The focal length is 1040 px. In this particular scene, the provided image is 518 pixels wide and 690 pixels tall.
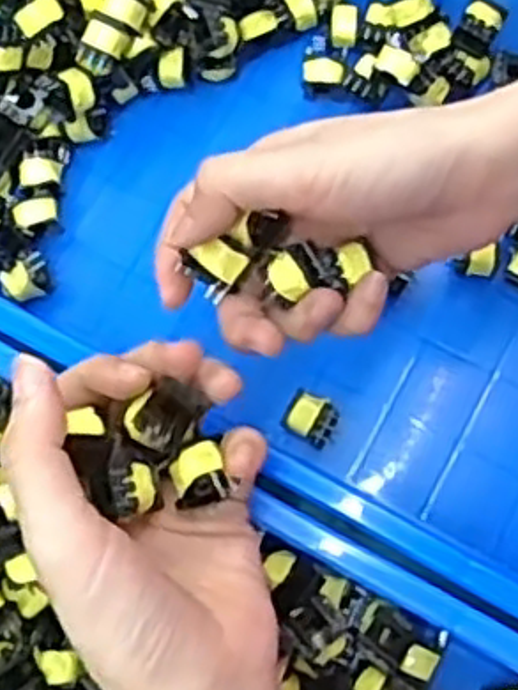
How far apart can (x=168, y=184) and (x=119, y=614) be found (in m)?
0.23

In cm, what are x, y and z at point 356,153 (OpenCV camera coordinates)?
(3.1, -6.1, 32.9)

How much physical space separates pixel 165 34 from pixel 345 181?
0.586 ft

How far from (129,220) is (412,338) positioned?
0.14m

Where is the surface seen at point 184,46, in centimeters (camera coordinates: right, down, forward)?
(-3.4, -13.6, 47.3)

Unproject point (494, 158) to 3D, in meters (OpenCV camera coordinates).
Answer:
(0.077, -0.061, 0.334)

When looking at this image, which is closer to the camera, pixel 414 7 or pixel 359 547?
pixel 359 547

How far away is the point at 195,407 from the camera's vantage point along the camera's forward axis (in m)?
0.34

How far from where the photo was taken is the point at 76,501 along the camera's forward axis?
313 mm

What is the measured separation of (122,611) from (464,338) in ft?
0.68

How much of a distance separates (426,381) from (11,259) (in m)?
0.19

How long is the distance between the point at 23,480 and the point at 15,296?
17.3 cm

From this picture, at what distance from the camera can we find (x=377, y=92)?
46.4 cm

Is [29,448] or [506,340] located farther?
[506,340]

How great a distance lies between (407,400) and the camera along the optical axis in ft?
1.47

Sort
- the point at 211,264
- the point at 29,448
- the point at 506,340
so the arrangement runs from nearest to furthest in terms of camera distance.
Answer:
the point at 29,448 → the point at 211,264 → the point at 506,340

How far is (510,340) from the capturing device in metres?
0.45

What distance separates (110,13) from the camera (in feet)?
1.47

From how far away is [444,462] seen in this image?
441 millimetres

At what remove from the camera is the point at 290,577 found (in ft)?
1.30

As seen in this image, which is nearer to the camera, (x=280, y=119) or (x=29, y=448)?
(x=29, y=448)

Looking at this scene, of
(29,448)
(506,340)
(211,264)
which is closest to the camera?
(29,448)

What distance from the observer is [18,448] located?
31.0 cm
